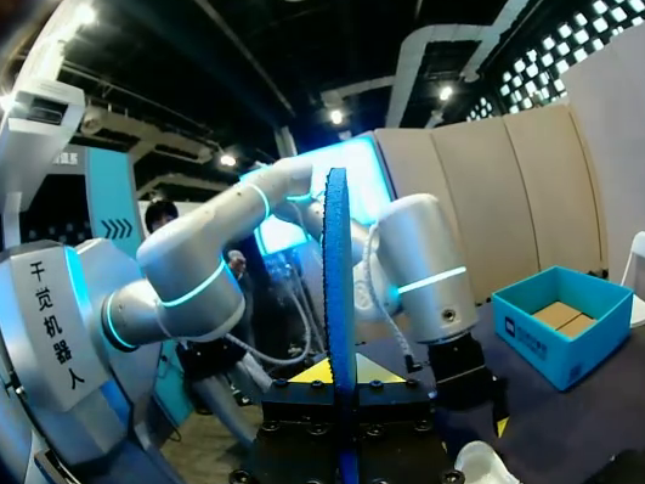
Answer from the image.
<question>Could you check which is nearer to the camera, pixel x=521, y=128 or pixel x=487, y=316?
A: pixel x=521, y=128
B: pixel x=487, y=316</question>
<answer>B</answer>
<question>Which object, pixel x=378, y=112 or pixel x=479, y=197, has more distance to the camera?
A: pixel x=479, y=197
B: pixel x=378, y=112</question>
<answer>B</answer>
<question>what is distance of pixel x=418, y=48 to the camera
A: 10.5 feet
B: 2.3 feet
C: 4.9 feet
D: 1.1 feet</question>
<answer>A</answer>
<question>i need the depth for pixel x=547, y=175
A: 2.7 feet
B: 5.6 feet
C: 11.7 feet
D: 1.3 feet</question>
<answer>B</answer>
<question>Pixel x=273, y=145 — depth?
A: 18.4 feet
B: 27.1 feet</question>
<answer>A</answer>
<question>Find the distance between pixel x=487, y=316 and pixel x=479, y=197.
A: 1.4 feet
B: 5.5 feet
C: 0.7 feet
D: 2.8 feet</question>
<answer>B</answer>
